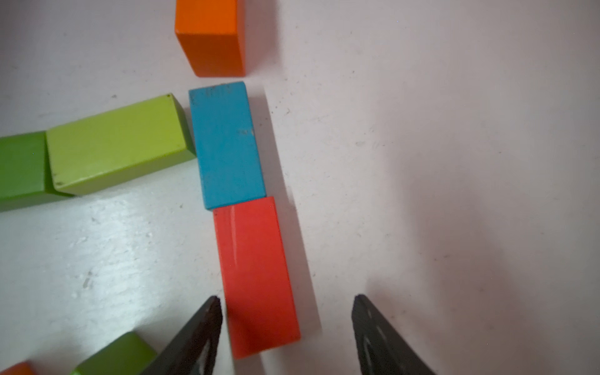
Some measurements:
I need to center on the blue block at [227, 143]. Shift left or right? left
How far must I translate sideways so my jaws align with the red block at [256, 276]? left: 16 mm
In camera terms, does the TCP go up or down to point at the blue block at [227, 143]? up
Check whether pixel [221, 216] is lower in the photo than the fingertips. no
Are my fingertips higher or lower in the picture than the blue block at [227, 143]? lower
